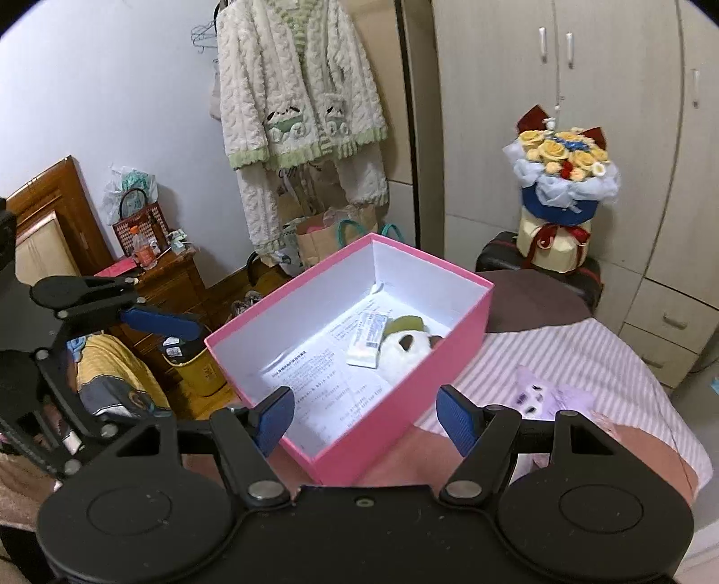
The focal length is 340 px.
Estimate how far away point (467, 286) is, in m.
0.405
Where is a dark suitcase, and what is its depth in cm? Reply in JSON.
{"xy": [500, 254], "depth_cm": 85.6}
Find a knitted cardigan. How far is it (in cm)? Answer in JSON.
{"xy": [298, 90], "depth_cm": 83.0}
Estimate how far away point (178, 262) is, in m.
1.092
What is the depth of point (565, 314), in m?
0.479
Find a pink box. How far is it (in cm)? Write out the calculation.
Position in the image: (263, 343)
Edges: (303, 273), (427, 408)
Size in the image = √((427 − 303)² + (408 − 273)²) = 183 px
True size ≈ 22.9 cm
Distance = focal length × true size / size in the image = 340 × 22.9 / 183 = 42.5 cm
